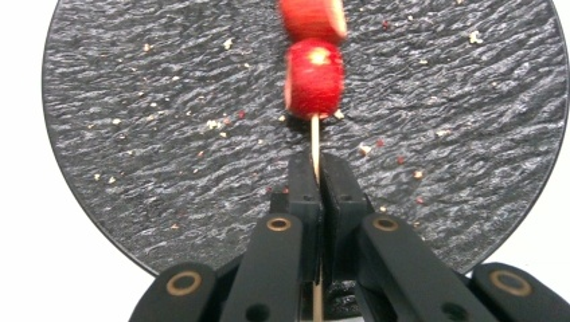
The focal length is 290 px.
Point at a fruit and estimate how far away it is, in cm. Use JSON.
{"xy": [313, 57], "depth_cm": 11.2}
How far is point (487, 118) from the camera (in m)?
0.117
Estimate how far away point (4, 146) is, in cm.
13.0
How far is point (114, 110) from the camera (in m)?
0.115
